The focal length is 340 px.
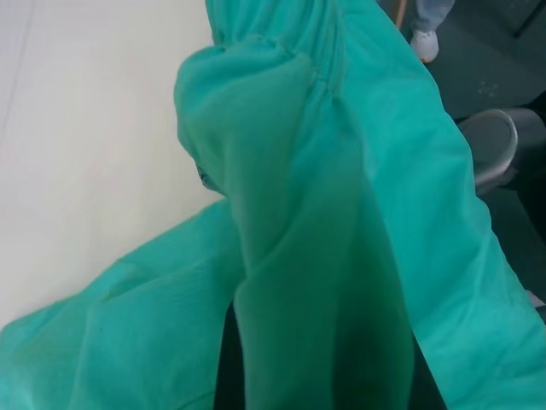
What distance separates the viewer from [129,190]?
265 mm

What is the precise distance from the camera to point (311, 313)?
8.3 centimetres

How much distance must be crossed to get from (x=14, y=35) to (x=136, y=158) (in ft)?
0.877

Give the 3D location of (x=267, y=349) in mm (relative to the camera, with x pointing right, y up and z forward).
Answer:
(-1, -31, 73)

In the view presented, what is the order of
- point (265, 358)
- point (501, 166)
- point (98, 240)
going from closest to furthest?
point (265, 358), point (98, 240), point (501, 166)

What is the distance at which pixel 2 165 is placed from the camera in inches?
11.87

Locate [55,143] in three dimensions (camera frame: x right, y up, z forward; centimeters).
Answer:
(-19.9, 5.8, 30.4)

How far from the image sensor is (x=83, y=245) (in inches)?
9.96

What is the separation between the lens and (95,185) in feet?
0.898

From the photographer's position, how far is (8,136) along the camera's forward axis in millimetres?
316

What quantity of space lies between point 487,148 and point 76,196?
418mm

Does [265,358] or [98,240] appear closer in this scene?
[265,358]

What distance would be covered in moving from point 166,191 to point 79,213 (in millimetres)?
73

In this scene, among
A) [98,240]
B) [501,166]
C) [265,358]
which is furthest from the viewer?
[501,166]

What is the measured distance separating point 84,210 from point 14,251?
0.203ft

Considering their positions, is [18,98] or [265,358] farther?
[18,98]

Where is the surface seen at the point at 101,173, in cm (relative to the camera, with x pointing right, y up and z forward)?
(-14.3, 2.8, 27.8)

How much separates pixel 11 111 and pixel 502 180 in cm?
52.4

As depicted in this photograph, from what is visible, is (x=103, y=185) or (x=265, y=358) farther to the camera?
(x=103, y=185)

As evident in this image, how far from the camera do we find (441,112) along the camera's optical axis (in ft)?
0.452

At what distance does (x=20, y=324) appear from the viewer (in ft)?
0.702

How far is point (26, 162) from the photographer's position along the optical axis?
0.299m
